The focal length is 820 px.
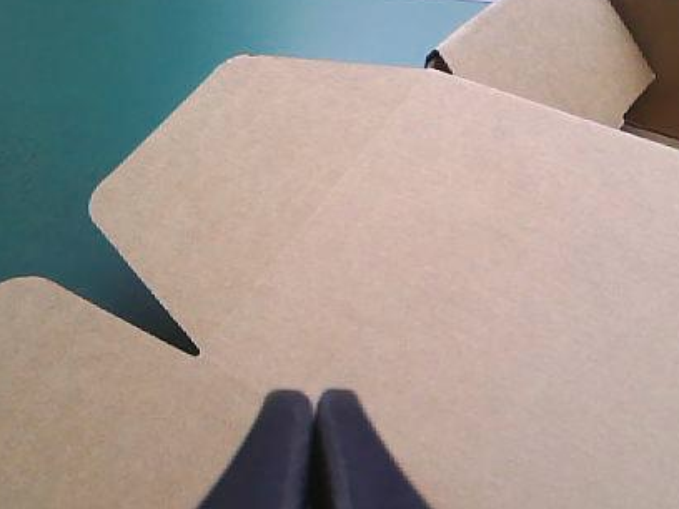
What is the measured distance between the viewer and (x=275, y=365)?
307mm

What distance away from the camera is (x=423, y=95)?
15.06 inches

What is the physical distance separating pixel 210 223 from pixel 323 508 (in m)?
0.265

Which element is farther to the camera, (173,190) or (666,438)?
(173,190)

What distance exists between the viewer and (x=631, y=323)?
0.305m

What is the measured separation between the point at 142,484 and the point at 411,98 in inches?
8.15

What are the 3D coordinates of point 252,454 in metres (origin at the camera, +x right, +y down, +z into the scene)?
(-0.010, 0.024, 0.097)

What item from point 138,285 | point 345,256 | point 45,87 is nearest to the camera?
point 345,256

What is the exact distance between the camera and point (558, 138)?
35.9cm

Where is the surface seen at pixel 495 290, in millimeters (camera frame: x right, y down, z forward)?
(59, 14, 318)

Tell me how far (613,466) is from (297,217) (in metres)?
0.154

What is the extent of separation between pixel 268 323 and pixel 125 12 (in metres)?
0.427

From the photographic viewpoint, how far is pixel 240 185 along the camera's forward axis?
1.187ft

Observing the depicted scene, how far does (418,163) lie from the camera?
1.176 ft

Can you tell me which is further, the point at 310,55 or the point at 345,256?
the point at 310,55

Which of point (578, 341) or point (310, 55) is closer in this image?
point (578, 341)

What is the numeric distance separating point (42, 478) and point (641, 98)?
444 mm

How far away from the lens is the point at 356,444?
10.1 centimetres

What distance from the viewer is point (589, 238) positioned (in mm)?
327

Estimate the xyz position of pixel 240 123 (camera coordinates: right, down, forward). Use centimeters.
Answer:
(-4.7, -6.2, 38.5)

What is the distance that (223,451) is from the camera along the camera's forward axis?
28.9 cm

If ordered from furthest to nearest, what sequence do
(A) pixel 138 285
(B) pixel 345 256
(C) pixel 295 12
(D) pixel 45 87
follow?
(C) pixel 295 12 > (D) pixel 45 87 > (A) pixel 138 285 > (B) pixel 345 256

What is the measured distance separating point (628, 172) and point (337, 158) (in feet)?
0.399
